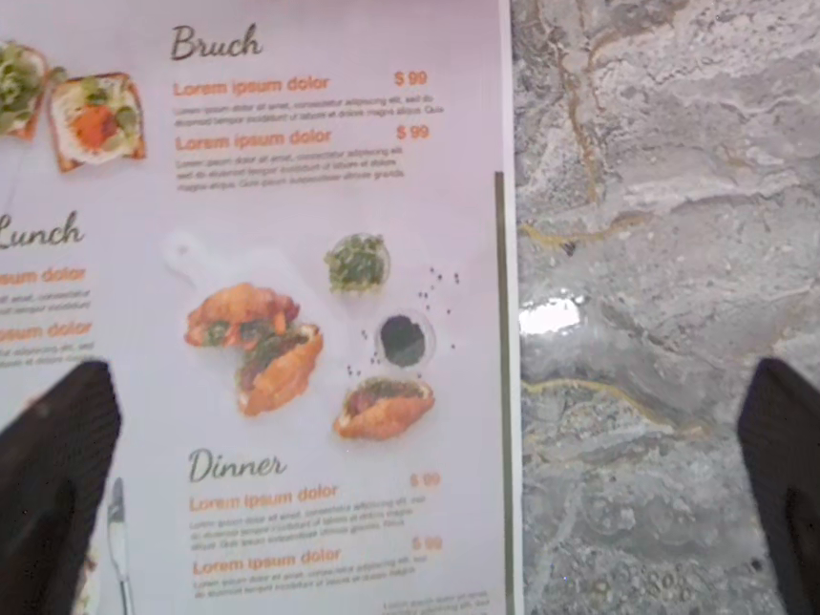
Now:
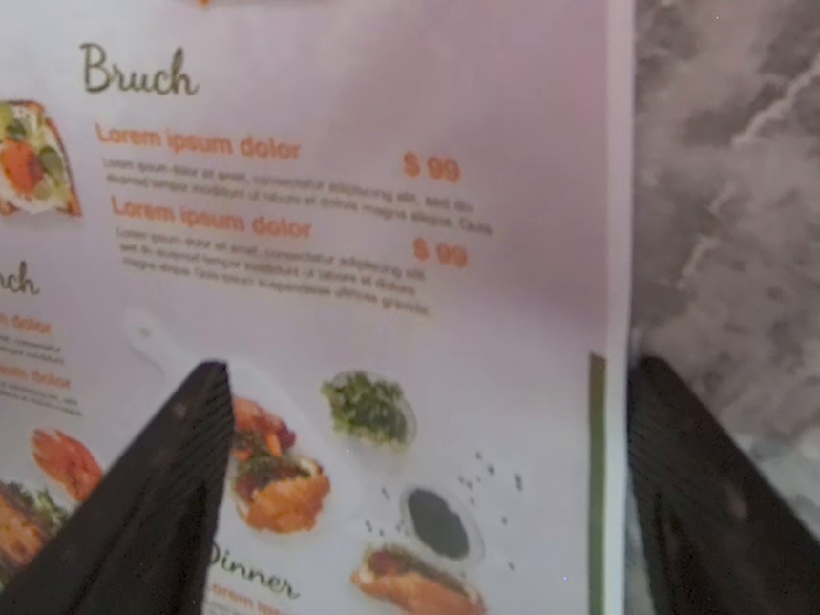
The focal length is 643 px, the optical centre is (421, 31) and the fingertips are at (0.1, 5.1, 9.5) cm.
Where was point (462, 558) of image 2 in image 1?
[420, 360]
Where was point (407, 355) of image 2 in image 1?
[389, 210]
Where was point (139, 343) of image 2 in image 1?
[176, 261]
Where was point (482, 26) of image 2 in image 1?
out of view
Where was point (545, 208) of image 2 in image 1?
[471, 91]
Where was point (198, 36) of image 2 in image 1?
[268, 15]
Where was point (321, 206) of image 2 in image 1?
[339, 117]
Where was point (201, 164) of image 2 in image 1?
[256, 101]
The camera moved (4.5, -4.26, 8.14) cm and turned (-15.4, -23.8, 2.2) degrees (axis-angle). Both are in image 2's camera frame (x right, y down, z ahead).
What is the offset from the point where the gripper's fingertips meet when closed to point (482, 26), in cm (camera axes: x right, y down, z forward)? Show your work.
Same point in image 1: out of view, so can't triangulate
Estimated depth ≈ 8.6 cm
Right of the camera = (x - centre x) · depth / focal length = (482 - 421) · 8.6 / 643 = 0.8 cm
Down from the camera = (y - centre y) · depth / focal length = (26 - 31) · 8.6 / 643 = -0.1 cm
From the fingertips = (right, down, depth) - fingertips = (0.8, -0.1, 8.6) - (0.1, 5.1, 9.5) = (0.7, -5.2, -0.9) cm
Would the fingertips close on that exact spot? no
